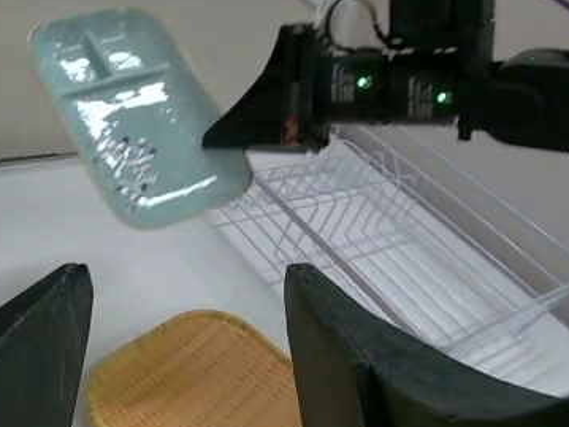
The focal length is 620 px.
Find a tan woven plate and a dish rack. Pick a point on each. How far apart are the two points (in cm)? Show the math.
Tan woven plate: at (192, 403), depth ~ 54.4 cm
Dish rack: at (460, 276), depth ~ 83.0 cm
Offset in the image plane ~ 36.0 cm
Depth offset = 83.0 - 54.4 = 28.6 cm
Total distance = sqrt(offset in the image plane**2 + depth offset**2) = sqrt(36.0**2 + 28.6**2) = 46.0 cm
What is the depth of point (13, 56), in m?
0.731
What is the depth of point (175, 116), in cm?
53.1
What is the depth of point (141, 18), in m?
0.571
